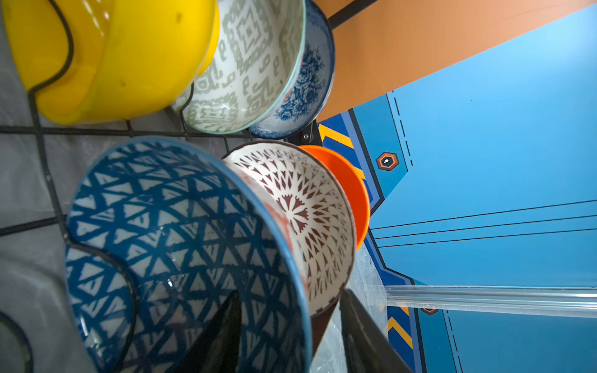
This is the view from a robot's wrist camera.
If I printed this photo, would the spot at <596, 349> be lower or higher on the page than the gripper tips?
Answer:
Lower.
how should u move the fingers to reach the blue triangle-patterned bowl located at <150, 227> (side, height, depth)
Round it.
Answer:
Left 8 cm / up 1 cm / forward 3 cm.
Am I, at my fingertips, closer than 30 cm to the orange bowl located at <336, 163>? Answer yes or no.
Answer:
Yes.
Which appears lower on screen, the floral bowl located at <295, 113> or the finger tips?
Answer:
The finger tips.
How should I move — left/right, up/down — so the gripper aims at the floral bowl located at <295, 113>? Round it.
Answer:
Right 1 cm / up 5 cm.
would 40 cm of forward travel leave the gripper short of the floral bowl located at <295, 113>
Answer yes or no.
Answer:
No.
